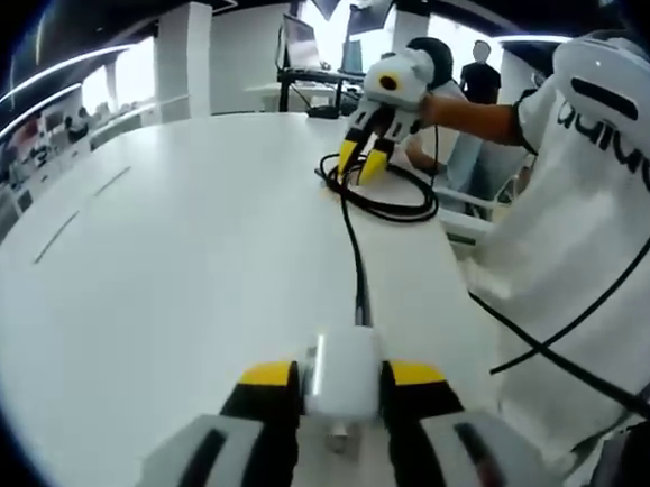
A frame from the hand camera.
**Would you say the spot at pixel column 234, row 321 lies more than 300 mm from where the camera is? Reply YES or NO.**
NO.

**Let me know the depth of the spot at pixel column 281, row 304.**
159 mm.

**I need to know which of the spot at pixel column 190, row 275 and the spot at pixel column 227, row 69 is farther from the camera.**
The spot at pixel column 227, row 69.

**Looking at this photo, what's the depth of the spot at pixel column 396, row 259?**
199 mm.

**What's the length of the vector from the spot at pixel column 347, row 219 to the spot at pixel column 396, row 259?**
68 mm.

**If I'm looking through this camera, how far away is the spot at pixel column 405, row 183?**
320 mm.

